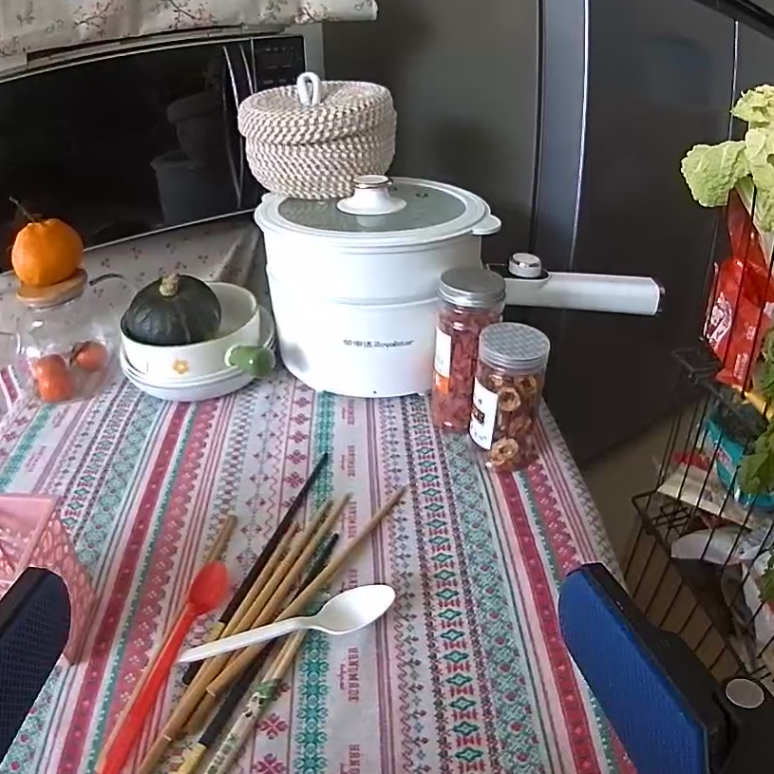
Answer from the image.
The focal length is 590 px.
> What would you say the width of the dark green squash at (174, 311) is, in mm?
Close to 99 mm.
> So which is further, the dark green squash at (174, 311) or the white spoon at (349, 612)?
That would be the dark green squash.
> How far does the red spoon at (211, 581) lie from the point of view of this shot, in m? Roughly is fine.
That's 0.40 m.
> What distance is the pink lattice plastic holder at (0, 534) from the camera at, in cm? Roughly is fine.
About 37 cm from the camera.
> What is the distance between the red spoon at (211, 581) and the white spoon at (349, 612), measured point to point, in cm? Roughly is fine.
I get 10 cm.
